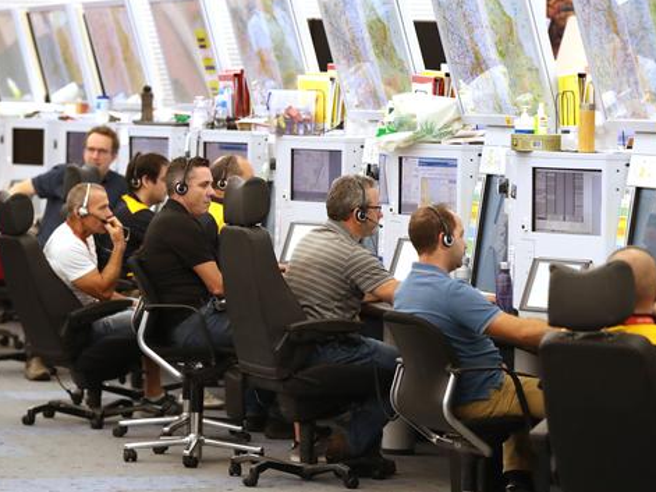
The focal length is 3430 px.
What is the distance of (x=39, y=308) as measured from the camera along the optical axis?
14.3 m

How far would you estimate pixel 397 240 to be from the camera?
45.7 ft

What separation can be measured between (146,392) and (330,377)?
3.45 m

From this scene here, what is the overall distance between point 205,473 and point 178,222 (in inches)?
51.5

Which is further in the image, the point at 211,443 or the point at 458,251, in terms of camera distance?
the point at 211,443

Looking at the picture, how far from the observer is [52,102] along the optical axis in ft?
75.2

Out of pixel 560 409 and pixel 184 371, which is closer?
pixel 560 409

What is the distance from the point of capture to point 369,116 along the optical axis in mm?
15219

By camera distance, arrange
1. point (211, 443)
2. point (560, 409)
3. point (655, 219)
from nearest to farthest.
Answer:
point (560, 409) < point (655, 219) < point (211, 443)

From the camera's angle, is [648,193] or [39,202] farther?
[39,202]

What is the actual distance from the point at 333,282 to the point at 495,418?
6.30 ft

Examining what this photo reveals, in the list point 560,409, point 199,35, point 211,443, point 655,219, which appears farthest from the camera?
point 199,35

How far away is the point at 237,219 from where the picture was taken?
12170 mm

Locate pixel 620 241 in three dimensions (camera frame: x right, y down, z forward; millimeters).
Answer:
(963, -14, 11294)

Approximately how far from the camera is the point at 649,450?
8700 mm

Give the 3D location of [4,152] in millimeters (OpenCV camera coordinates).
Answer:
(-2076, -599, 22021)

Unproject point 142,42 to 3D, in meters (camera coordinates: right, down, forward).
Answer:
(-1.11, -1.22, 20.57)

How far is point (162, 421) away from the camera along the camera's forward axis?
1411 centimetres

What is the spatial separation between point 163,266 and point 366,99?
1.91 m

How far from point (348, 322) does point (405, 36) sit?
291 cm

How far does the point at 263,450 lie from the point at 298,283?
1064 millimetres

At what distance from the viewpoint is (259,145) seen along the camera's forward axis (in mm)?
16045

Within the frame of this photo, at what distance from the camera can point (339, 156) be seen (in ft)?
49.3
